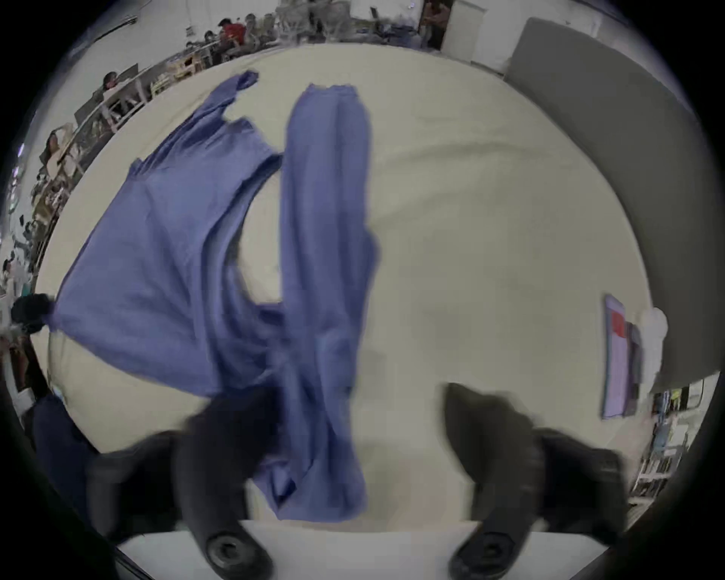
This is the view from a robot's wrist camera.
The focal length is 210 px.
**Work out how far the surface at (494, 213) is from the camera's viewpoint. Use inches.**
It's about 7.4 inches away.

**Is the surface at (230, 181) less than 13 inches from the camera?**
Yes

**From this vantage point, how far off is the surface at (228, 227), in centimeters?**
That's 16.4 centimeters.

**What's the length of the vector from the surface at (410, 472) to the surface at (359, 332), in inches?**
About 4.4 inches, straight-line.

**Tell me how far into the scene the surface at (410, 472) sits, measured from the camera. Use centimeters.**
11.5 centimeters.

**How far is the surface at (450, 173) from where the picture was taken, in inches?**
Estimated at 7.9 inches.

